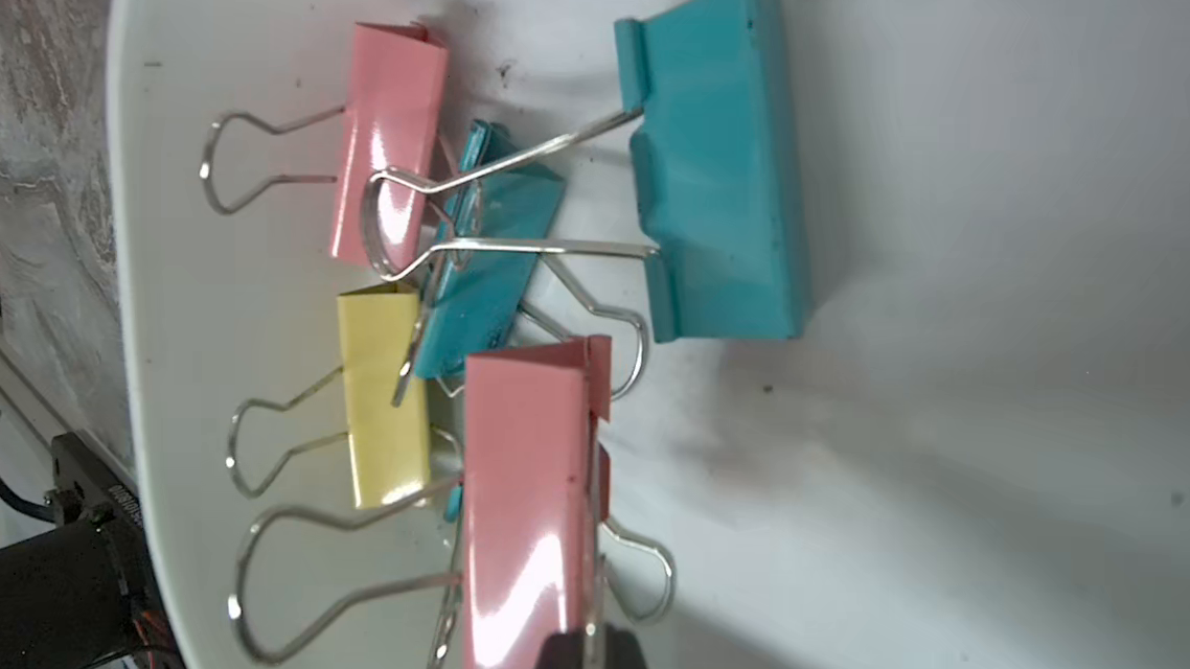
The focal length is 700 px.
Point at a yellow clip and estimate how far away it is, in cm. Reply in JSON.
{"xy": [374, 313], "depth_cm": 16.4}
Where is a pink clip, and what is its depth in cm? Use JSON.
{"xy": [548, 582], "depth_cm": 9.5}
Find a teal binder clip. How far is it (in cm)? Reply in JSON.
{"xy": [702, 60], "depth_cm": 10.5}
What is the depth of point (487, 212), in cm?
14.9
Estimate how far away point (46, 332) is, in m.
0.406
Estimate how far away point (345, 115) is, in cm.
15.1
